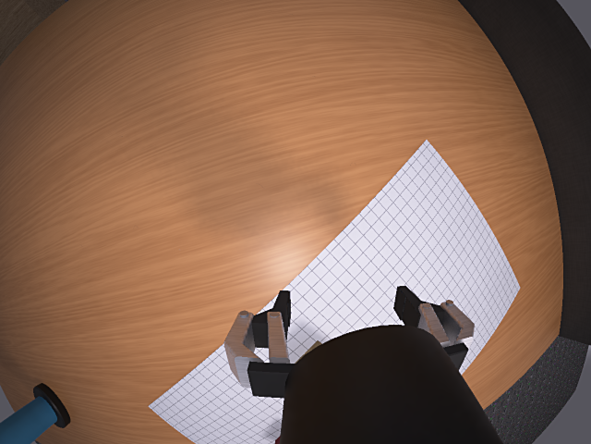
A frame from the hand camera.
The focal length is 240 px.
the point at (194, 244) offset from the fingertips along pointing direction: 70mm
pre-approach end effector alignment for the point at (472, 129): 200mm right; 146mm up
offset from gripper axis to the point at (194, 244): 128mm left; 11mm up
